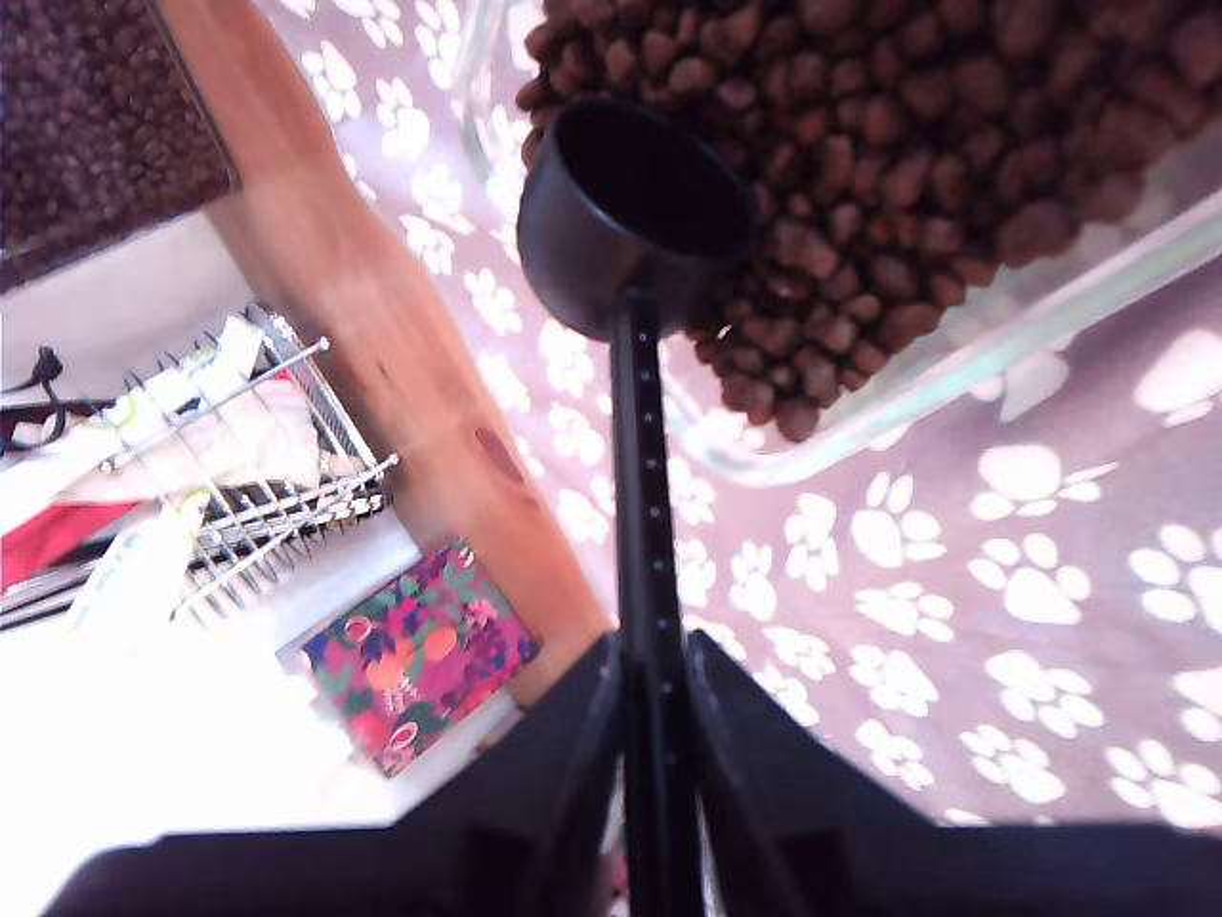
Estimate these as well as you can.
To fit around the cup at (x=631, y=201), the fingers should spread 4cm.
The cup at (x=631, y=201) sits 17cm from the camera.
